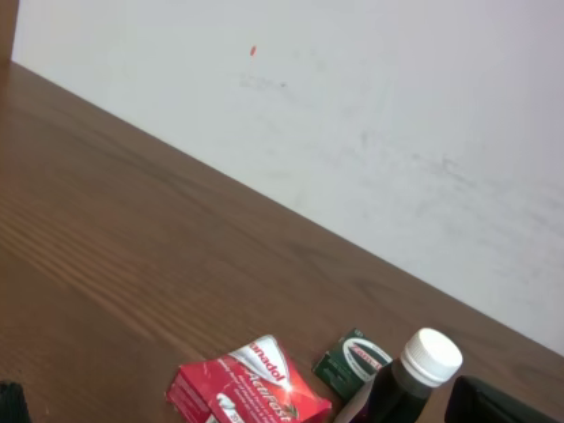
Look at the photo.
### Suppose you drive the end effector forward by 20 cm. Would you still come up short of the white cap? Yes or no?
no

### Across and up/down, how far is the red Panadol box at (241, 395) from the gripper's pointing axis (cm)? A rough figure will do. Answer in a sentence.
Move the gripper 1 cm right and 13 cm down.

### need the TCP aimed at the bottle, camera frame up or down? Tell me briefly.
Down, in the camera frame.

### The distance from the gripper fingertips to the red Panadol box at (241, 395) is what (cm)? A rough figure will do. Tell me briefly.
Approximately 19 cm.

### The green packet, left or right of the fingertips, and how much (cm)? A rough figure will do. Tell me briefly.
Roughly 10 cm right for the green packet.

